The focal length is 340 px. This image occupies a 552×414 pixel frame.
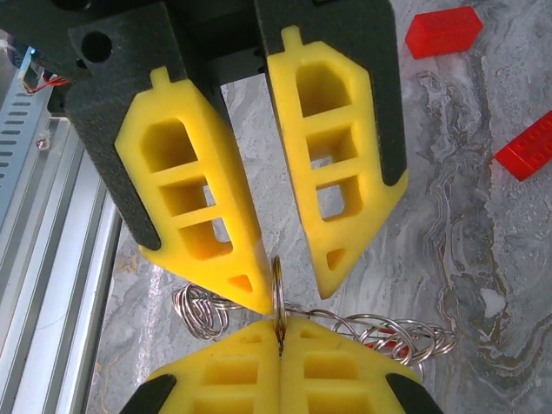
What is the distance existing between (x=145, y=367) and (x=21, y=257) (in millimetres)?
134

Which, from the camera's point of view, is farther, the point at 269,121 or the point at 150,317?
the point at 269,121

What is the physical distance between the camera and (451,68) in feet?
1.120

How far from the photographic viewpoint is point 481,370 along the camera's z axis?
0.236m

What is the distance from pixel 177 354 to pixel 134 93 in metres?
0.217

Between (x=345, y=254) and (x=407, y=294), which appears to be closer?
(x=345, y=254)

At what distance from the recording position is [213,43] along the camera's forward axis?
0.094 meters

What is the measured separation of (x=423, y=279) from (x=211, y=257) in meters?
0.224

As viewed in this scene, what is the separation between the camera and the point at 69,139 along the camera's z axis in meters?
0.307

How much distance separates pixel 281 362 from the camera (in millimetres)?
68

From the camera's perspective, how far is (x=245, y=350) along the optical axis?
7.3cm

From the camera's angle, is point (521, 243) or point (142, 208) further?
point (521, 243)

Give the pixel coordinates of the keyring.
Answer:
(277,281)

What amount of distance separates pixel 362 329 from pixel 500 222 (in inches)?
5.88

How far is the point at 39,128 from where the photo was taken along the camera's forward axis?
0.311 metres

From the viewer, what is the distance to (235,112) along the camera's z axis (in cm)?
31.8

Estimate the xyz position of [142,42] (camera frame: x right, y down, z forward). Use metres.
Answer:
(-0.027, -0.033, 0.068)

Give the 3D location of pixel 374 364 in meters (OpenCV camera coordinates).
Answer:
(0.019, 0.031, 0.066)
